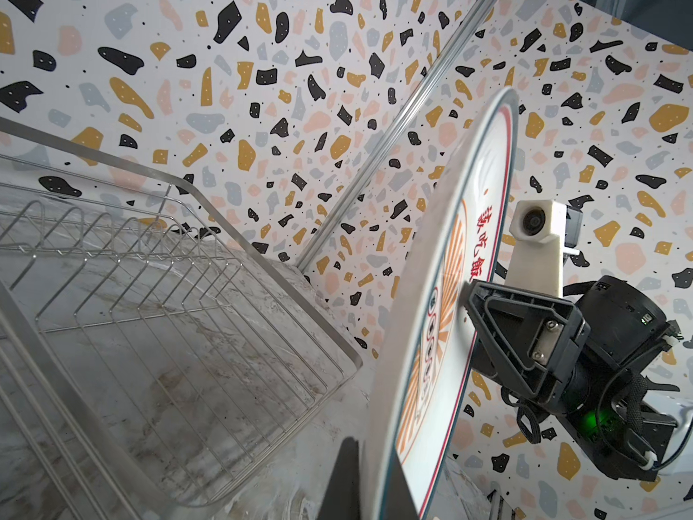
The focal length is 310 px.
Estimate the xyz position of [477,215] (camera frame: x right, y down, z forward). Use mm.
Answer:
(70, -22, 164)

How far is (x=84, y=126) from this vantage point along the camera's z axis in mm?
491

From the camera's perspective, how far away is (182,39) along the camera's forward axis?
0.50 m

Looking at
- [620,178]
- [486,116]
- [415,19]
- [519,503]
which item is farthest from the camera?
[415,19]

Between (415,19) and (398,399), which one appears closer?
(398,399)

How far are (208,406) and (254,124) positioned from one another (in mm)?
503

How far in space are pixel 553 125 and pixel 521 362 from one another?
77.1 cm

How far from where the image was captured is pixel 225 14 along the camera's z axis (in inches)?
20.53

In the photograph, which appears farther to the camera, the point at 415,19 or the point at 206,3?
the point at 415,19

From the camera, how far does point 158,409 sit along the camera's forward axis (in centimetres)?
31.8

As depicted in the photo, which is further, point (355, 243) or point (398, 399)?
point (355, 243)

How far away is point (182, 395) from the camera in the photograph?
347 mm

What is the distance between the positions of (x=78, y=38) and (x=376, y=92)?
569mm

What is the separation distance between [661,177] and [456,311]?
2.563 ft

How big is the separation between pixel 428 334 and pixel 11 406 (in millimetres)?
317

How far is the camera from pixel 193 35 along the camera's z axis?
509mm

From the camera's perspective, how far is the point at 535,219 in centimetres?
25.0

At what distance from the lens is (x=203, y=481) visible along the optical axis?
11.32 inches

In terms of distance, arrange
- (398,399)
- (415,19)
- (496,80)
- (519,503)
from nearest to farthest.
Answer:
(398,399), (519,503), (415,19), (496,80)

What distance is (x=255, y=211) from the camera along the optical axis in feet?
2.54

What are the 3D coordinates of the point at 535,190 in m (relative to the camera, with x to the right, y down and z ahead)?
(0.461, -0.156, 0.744)

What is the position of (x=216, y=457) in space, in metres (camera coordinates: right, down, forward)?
(-0.128, 0.183, 0.307)

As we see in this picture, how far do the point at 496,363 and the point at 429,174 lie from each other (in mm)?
739
